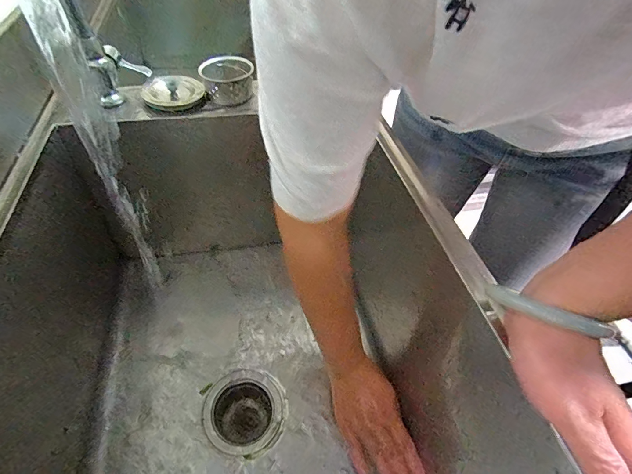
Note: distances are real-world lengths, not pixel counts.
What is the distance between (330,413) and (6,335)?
42.9cm

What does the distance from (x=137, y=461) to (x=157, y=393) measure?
0.081 meters

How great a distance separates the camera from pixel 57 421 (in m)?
0.420

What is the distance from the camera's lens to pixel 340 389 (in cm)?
47.6

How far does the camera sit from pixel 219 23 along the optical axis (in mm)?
943

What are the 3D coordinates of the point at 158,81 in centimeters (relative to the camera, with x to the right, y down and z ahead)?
(-22.1, -21.6, 47.3)

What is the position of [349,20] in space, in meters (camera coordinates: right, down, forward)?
(0.018, -0.119, 0.194)

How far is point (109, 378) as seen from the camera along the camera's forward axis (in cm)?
47.8

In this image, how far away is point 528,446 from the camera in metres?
0.355

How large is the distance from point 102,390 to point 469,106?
21.55 inches

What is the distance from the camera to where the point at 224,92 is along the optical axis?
1.498ft

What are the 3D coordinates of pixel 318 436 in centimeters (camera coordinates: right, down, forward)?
(0.1, 26.5, 46.9)

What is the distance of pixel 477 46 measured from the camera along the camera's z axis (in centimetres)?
21.5

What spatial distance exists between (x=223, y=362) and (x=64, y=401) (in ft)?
0.679

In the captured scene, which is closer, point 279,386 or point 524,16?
point 524,16

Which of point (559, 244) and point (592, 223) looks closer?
point (592, 223)

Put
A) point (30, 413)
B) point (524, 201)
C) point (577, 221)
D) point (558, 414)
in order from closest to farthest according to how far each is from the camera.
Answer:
point (558, 414), point (30, 413), point (577, 221), point (524, 201)

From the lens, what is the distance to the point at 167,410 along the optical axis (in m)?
0.467

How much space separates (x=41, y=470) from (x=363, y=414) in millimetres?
386

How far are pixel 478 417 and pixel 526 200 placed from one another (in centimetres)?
33.6

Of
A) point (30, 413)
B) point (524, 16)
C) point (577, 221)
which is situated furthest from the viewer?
point (577, 221)

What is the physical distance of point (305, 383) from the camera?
0.513m
